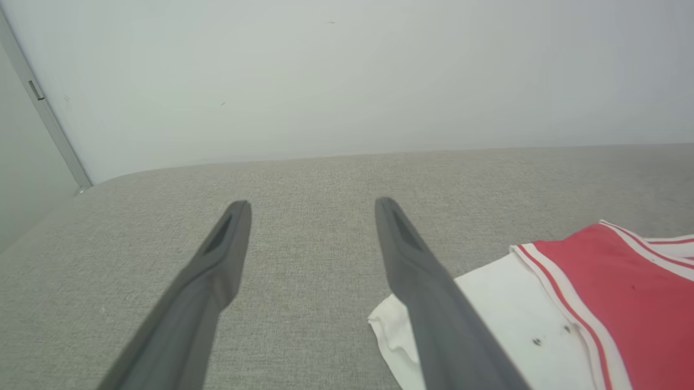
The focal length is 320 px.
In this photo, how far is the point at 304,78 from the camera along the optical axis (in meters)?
0.537

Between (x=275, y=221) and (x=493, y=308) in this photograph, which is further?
(x=275, y=221)

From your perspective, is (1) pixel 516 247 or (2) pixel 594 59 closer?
(1) pixel 516 247

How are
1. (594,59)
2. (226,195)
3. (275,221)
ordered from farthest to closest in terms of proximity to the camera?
1. (594,59)
2. (226,195)
3. (275,221)

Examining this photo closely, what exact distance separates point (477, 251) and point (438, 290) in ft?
0.668

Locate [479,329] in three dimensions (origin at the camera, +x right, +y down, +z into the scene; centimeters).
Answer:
(2.6, 2.6, 6.3)

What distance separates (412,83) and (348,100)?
113mm

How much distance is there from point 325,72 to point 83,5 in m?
0.415

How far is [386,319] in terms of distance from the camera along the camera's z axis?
0.678ft

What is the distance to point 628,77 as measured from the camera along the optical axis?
540mm

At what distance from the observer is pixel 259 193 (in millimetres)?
350

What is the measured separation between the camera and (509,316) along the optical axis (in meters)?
0.205

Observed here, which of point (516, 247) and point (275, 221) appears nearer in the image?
point (516, 247)

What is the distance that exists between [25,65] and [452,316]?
785 millimetres

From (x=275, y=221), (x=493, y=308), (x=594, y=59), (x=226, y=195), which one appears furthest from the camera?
(x=594, y=59)

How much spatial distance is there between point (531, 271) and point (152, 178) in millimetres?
453

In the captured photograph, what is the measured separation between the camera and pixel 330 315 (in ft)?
0.693

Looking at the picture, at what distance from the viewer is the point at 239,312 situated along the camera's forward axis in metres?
0.216

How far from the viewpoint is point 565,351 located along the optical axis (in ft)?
0.610

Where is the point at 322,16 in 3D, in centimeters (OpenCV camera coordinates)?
(-4.0, -28.4, 48.6)

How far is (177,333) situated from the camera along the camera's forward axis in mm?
62

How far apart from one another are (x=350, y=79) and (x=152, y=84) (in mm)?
360

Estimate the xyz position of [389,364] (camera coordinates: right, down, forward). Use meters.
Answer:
(0.025, 0.098, 0.184)
